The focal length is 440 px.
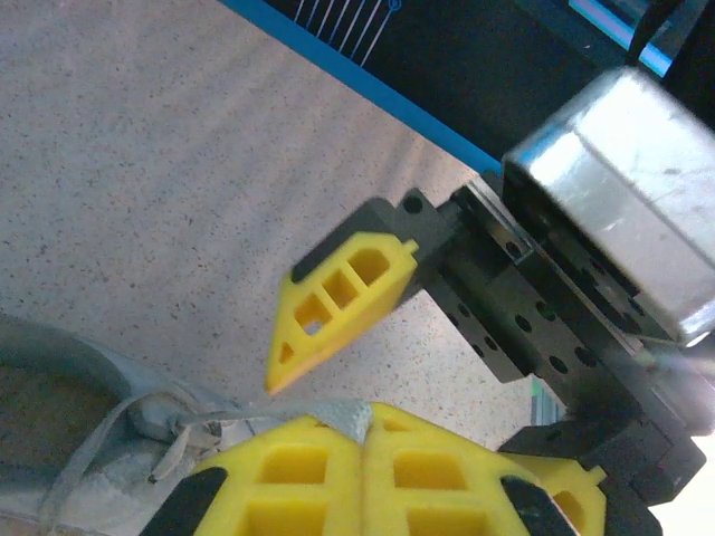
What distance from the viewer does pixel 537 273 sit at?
0.127 meters

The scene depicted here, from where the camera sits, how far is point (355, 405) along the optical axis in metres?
0.085

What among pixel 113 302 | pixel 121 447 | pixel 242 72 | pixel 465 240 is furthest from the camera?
pixel 242 72

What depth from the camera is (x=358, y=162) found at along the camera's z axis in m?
0.495

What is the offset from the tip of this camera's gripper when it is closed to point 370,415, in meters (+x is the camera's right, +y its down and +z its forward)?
(0.001, -0.006, -0.012)

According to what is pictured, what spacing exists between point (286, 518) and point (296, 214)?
365 mm

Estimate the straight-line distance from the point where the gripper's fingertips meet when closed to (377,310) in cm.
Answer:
5.8

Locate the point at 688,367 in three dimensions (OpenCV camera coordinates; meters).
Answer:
(0.091, 0.028, 0.118)

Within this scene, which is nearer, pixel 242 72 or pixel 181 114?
pixel 181 114

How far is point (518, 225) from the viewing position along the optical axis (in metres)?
0.133

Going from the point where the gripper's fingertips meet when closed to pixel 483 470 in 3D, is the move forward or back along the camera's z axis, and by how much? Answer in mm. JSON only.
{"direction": "back", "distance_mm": 29}

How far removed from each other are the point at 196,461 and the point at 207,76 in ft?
1.332

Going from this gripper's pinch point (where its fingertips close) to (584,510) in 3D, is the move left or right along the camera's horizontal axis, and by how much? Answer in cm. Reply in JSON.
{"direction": "right", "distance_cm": 5.6}

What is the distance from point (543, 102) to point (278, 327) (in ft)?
1.905

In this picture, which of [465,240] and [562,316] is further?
[465,240]

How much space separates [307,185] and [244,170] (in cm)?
6.4

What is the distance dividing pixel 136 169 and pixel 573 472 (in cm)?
37.0

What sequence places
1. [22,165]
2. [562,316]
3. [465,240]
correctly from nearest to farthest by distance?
[562,316] < [465,240] < [22,165]

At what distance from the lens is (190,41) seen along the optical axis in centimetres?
47.5

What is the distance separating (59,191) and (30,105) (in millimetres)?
88

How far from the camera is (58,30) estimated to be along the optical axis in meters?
0.399

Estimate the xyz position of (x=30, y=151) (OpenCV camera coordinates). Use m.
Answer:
(-0.247, -0.088, 0.326)

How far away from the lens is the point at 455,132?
0.653 meters

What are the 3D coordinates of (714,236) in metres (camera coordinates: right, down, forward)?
(0.057, -0.005, 0.068)

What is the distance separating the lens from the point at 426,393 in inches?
14.64

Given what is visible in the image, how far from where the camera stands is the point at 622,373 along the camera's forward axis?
11.8 cm

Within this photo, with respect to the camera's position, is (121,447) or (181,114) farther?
(181,114)
